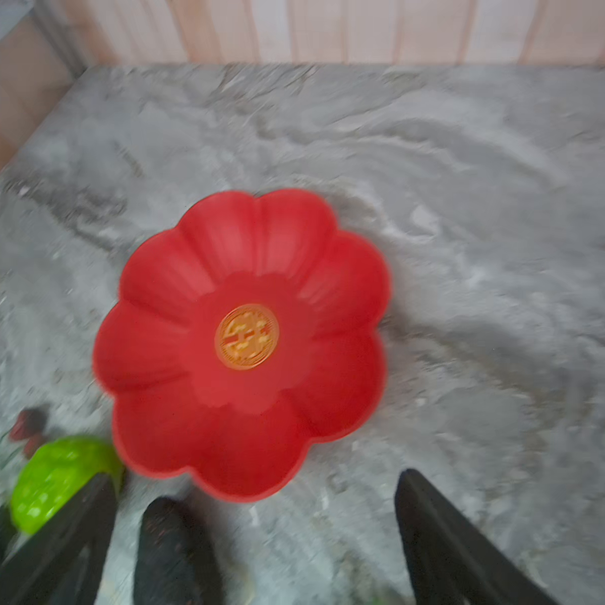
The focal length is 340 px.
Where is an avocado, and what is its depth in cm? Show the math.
Location: (174, 550)
Opposite edges: (137, 550), (214, 550)
Size in the image = 214 - 137 = 77 px
Actual size ~ 5.6 cm
Distance = focal length * actual size / size in the image = 340 * 5.6 / 77 = 24.7 cm
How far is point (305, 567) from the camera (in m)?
0.234
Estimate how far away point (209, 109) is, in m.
0.501
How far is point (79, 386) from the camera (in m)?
0.351
